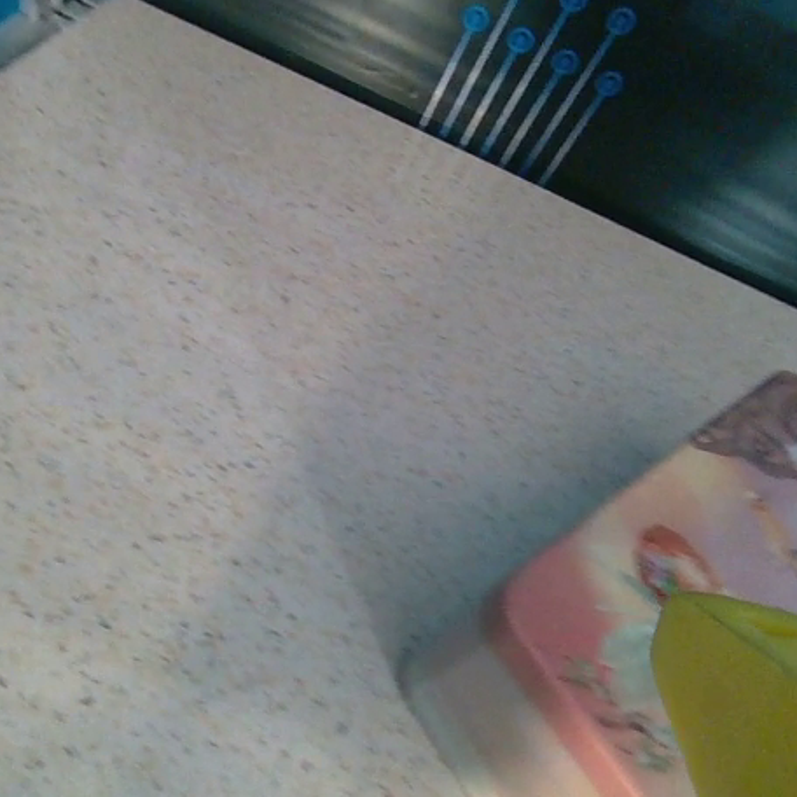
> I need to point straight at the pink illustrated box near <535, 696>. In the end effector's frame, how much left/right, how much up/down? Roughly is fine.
Right 7 centimeters, then down 10 centimeters.
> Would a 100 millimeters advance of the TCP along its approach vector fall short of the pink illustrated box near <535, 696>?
No.
